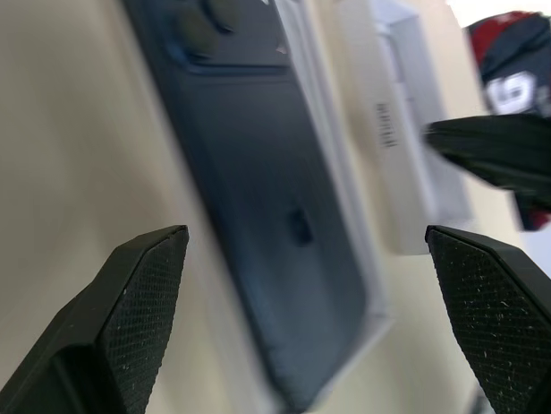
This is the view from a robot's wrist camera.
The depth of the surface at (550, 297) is 6.2 cm.
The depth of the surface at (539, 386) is 6.1 cm.
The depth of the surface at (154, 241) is 8.1 cm.
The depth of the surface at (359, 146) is 24.9 cm.
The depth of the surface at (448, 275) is 9.1 cm.
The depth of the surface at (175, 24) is 10.9 cm.
